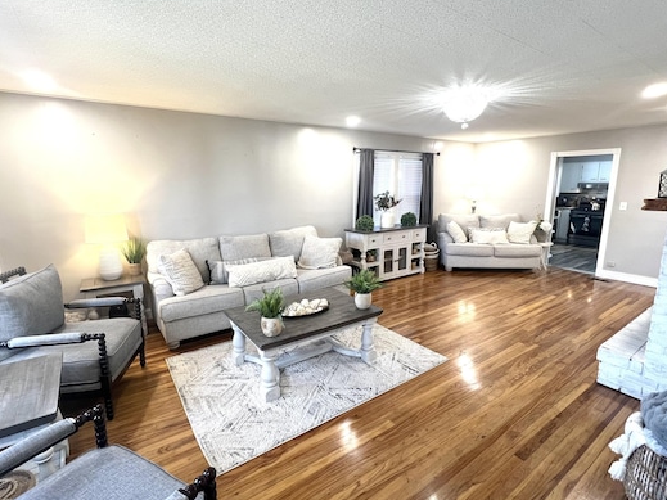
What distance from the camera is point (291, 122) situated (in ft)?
14.0

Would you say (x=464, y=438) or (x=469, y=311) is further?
(x=469, y=311)

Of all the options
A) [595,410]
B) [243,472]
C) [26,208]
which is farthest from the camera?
[26,208]

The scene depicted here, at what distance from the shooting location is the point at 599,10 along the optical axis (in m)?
1.50

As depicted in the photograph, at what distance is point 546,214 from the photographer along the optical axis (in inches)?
227

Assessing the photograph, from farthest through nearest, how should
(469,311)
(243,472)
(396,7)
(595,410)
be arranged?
(469,311)
(595,410)
(243,472)
(396,7)

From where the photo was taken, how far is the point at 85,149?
309 centimetres

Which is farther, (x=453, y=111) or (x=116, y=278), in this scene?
(x=116, y=278)

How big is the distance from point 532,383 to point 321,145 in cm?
375

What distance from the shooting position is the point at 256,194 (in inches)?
164

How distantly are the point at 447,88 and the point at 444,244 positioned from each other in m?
3.44

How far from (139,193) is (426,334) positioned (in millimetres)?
3390

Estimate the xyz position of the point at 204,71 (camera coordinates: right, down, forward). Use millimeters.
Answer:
(-928, -1290, 2242)

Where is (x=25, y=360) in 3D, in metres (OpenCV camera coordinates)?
(-1.71, 0.61, 1.74)

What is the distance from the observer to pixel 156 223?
355cm

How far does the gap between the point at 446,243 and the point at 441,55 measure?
403 cm

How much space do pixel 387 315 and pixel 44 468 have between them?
3032 mm

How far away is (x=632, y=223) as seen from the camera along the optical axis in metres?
4.85

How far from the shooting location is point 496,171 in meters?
6.37

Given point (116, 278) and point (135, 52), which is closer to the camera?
point (135, 52)

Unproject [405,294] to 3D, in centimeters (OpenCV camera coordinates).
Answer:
(99, 62, 446)

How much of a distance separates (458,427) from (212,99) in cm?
336

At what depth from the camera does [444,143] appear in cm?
606
